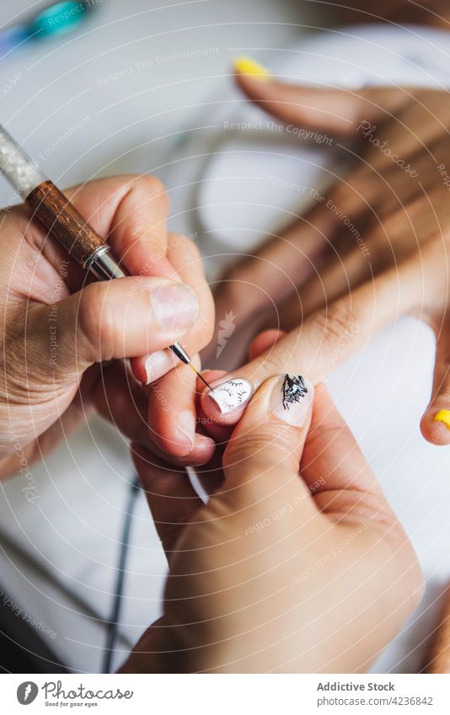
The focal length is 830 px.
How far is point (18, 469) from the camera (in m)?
0.247
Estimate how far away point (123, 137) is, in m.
0.263
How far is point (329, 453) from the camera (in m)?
0.236
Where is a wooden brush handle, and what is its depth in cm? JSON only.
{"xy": [64, 221], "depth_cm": 22.9}
